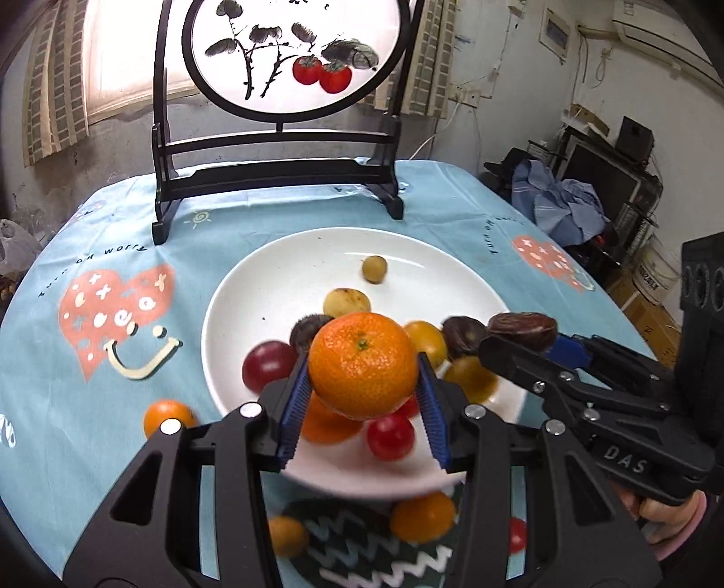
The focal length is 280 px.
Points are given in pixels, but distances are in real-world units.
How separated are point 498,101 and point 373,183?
1.088 metres

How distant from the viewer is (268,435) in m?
0.070

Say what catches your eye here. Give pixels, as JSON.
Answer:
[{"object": "pink cuff", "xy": [689, 528]}]

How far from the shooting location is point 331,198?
416 mm

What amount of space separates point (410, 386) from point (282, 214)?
31.6cm

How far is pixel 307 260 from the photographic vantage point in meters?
0.276

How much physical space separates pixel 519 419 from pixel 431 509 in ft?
0.395

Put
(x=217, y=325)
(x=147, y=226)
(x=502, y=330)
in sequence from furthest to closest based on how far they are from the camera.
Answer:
(x=147, y=226) → (x=217, y=325) → (x=502, y=330)

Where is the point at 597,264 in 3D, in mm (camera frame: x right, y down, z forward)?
(860, -82, 741)

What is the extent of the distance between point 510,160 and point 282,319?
120.1 cm

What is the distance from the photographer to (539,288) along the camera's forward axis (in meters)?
0.309

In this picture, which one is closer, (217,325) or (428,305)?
(217,325)

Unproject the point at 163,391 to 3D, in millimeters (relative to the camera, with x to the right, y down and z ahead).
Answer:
(-149, 78, 158)

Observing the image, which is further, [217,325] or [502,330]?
[217,325]

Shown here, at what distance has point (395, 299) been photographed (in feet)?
0.874

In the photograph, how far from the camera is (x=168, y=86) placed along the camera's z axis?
577 millimetres

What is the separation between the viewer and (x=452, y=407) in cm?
8.1

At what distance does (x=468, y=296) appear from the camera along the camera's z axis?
0.266 m
